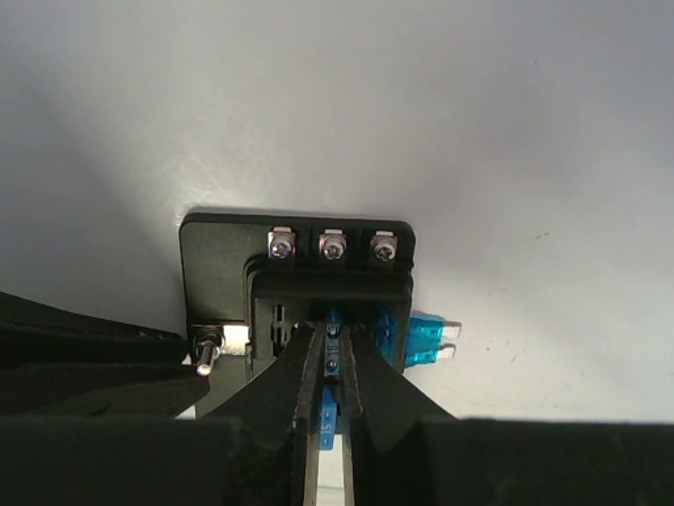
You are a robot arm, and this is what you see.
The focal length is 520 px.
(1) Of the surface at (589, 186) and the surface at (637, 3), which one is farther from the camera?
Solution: The surface at (589, 186).
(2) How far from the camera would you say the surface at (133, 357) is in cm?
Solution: Around 14.4 cm.
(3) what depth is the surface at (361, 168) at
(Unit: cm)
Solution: Around 14.4 cm.
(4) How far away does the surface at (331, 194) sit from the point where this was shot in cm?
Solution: Around 14.7 cm.
